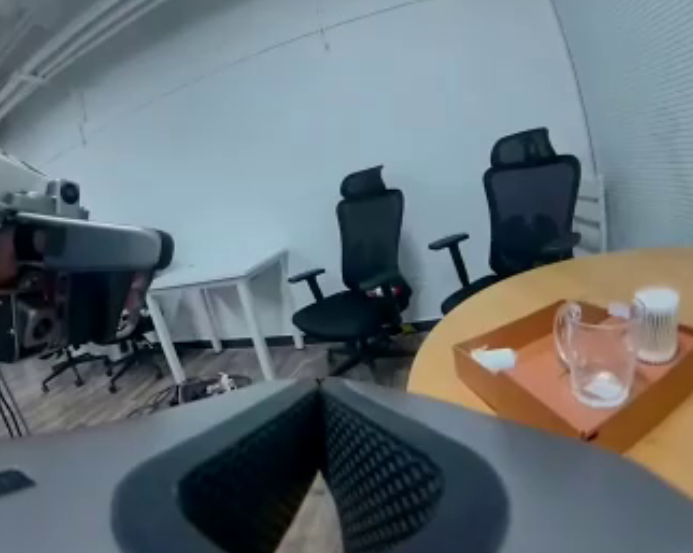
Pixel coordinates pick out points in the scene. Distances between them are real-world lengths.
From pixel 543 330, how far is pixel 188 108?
2.55 metres

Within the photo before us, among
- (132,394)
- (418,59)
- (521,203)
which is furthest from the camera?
(132,394)

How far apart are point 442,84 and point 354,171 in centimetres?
76.9

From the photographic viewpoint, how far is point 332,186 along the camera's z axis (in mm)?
2032

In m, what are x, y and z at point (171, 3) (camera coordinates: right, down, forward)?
(-1.414, -2.156, 1.829)

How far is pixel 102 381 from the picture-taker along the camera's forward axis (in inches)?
89.43

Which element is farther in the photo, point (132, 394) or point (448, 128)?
point (132, 394)

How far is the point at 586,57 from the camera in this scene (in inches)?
46.96

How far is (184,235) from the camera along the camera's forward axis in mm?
2365

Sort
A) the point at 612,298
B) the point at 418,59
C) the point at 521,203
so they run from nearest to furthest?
the point at 612,298
the point at 521,203
the point at 418,59

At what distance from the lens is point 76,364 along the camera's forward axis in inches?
103.53

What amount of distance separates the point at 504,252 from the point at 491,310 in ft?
3.47

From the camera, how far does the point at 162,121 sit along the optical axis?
213.1 cm

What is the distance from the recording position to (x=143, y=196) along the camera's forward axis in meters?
2.35

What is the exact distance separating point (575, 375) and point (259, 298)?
2230 millimetres

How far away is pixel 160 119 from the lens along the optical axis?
83.83 inches

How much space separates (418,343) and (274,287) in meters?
1.07

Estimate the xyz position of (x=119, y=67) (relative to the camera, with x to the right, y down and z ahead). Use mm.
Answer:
(-1982, -1752, 2071)

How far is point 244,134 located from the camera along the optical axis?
204.2 centimetres

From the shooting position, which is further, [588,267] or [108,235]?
[588,267]

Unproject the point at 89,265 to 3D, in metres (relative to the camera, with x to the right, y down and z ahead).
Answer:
(-0.152, -0.001, 0.162)

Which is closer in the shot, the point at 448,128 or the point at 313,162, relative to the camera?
the point at 448,128

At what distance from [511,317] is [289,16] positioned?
225.3cm
